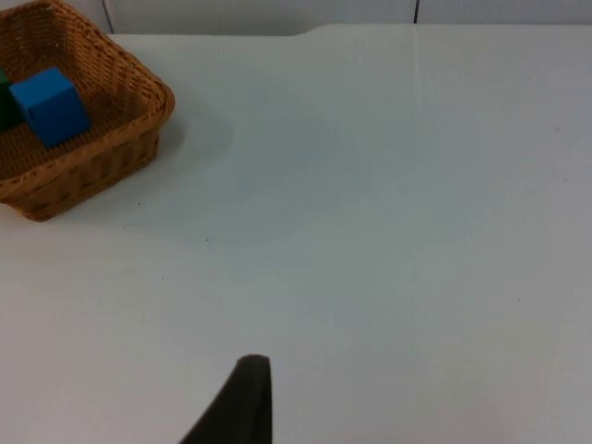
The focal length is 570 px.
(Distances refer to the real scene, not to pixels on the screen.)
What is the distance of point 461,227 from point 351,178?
11.3cm

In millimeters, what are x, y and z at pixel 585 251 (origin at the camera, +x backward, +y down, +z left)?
(-485, 25, -244)

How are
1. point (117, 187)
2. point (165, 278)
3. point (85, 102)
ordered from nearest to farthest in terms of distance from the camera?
point (165, 278) → point (117, 187) → point (85, 102)

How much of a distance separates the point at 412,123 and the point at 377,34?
6.86 inches

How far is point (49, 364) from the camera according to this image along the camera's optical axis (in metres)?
0.432

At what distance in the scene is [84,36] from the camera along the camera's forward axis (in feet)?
2.083

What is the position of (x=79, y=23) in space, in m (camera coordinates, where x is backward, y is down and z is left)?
(-0.639, -0.218, 0.238)

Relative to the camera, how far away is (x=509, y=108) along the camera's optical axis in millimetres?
615

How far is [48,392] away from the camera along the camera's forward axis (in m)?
0.417

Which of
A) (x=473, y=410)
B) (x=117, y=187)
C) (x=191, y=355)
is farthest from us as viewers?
(x=117, y=187)

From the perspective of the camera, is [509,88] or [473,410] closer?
[473,410]

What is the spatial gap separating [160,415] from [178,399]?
0.016 meters

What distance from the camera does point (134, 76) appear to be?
57.4 centimetres

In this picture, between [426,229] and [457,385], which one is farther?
[426,229]

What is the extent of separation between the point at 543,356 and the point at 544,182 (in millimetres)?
189

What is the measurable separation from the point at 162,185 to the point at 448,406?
330 mm

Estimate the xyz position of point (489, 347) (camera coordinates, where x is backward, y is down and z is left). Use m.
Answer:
(-0.428, 0.095, -0.146)

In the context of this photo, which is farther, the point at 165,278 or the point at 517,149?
the point at 517,149

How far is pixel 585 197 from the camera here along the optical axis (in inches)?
20.68

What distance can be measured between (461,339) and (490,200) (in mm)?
155

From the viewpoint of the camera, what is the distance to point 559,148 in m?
0.570

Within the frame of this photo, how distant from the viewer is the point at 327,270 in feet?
1.576

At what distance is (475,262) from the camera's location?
1.577 ft
